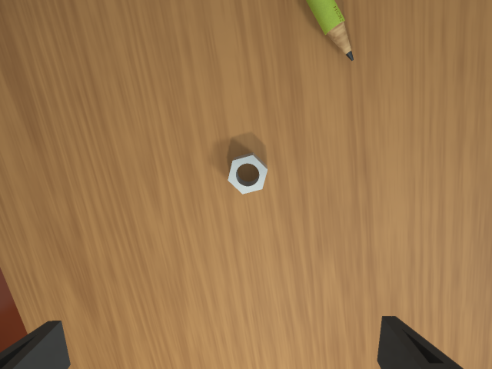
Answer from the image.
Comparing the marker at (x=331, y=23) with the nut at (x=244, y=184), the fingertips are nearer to the nut.
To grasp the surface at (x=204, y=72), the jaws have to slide left.
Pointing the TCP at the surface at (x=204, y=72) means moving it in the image up.
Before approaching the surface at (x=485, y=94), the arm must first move 0.212 m to the right and 0.090 m up.
